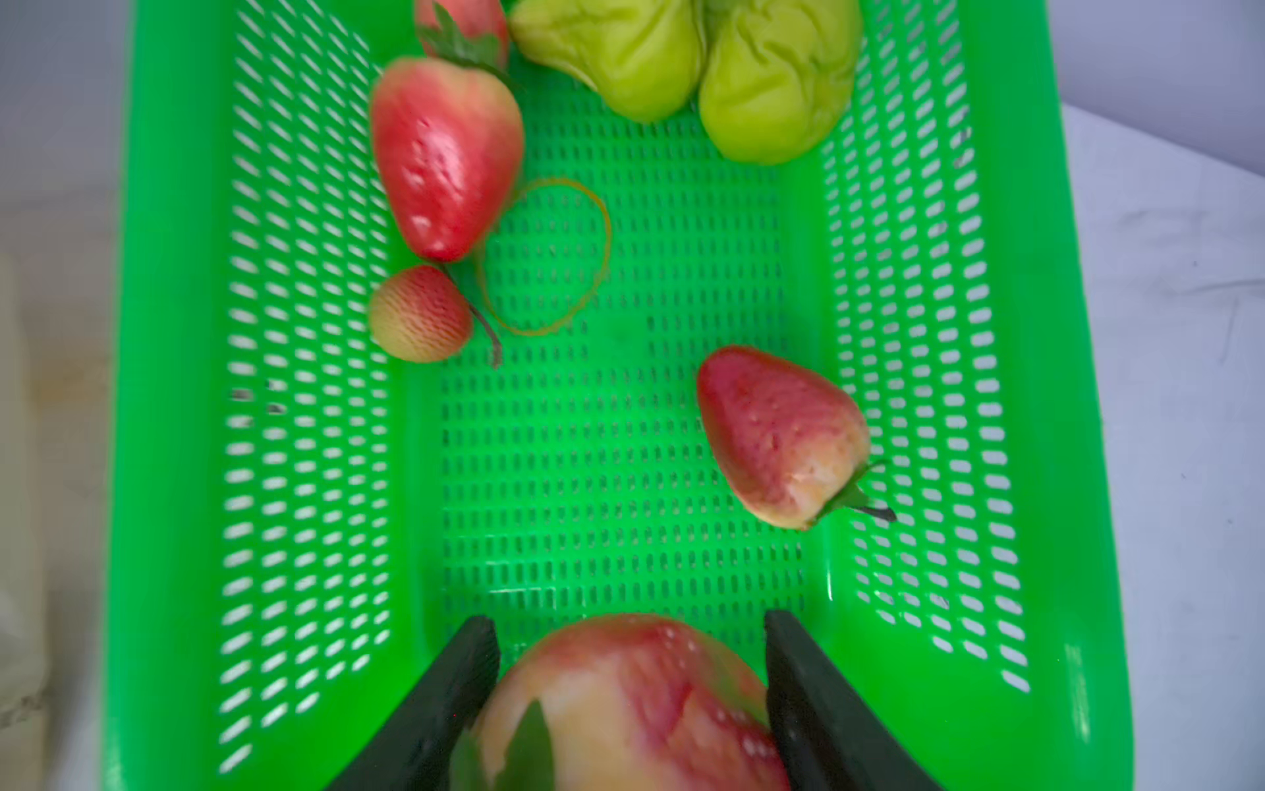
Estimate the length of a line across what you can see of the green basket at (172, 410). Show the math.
Actual size ~ 26.1 cm
Edges: (116, 395), (1097, 395)
Size in the image = 1097 - 116 = 981 px
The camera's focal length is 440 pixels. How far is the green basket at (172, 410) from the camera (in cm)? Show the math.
Depth = focal length * actual size / size in the image = 440 * 26.1 / 981 = 11.7 cm
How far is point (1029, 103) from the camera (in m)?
0.135
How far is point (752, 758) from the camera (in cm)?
6.3
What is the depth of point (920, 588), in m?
0.169
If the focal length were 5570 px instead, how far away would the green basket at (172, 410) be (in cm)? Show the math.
Depth = focal length * actual size / size in the image = 5570 * 26.1 / 981 = 148.2 cm
